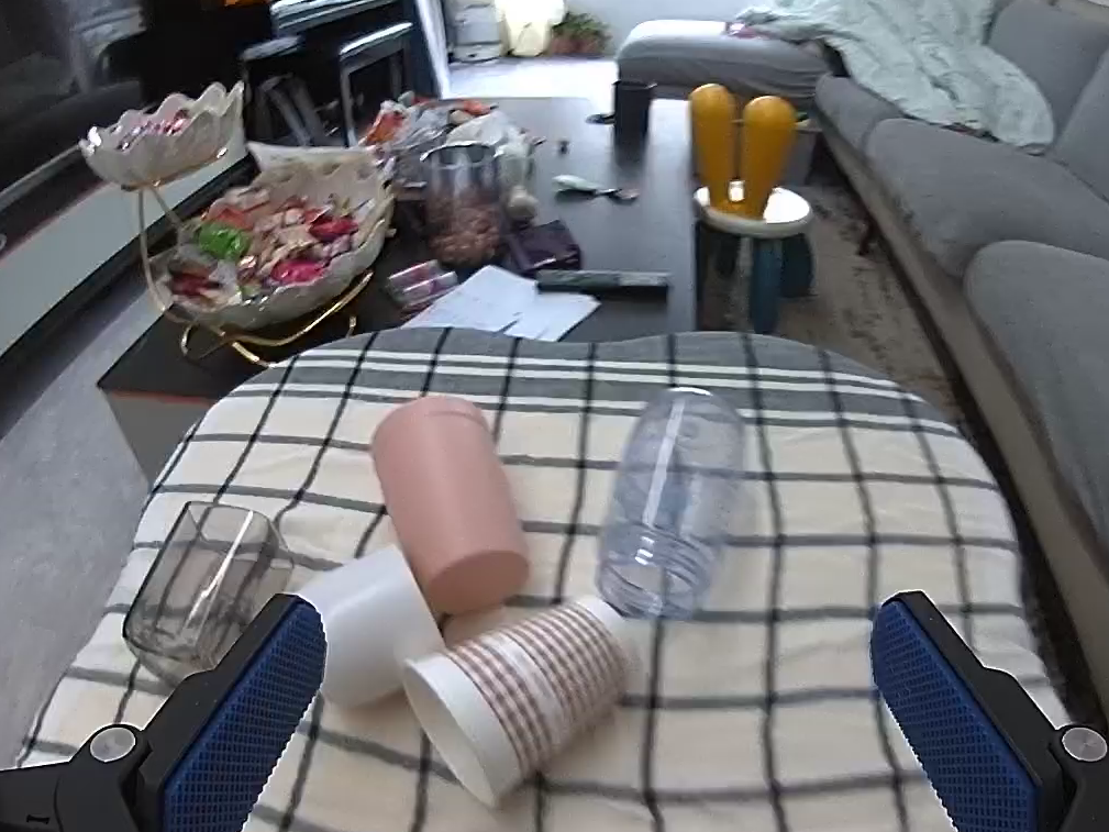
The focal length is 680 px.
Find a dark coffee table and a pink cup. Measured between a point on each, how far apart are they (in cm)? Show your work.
Dark coffee table: at (621, 225), depth ≈ 93.7 cm
Pink cup: at (451, 500), depth ≈ 33.2 cm
Gap in the image plane ≈ 32.5 cm
Depth gap = 93.7 − 33.2 = 60.5 cm
Distance = √(gap in the image plane² + depth gap²) = √(32.5² + 60.5²) = 68.7 cm
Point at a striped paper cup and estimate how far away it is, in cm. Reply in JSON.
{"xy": [522, 687], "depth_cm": 25.4}
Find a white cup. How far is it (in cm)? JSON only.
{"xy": [368, 632], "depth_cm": 27.7}
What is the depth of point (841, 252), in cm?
177.0
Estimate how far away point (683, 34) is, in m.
2.277
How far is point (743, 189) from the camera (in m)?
1.312
